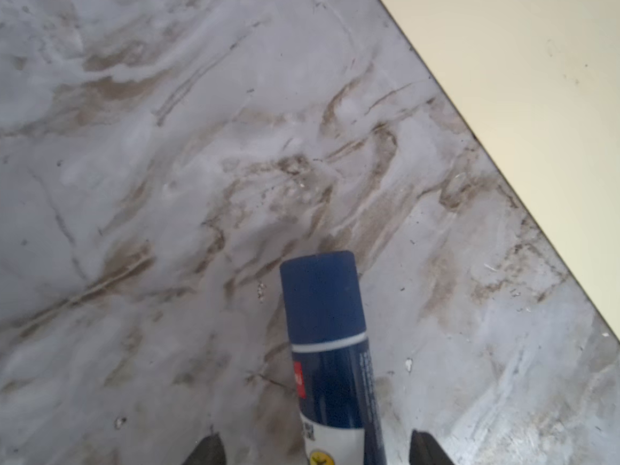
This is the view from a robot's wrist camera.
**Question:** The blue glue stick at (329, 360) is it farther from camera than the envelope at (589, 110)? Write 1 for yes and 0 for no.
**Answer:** 0

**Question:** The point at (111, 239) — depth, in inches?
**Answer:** That's 5.2 in.

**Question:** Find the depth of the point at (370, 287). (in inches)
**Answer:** Roughly 5.2 in from the viewpoint.

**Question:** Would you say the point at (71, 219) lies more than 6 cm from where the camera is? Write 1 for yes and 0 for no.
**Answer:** 1

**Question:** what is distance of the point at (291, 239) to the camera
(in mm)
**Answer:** Approximately 133 mm.

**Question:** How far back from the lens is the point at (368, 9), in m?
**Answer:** That's 0.146 m.

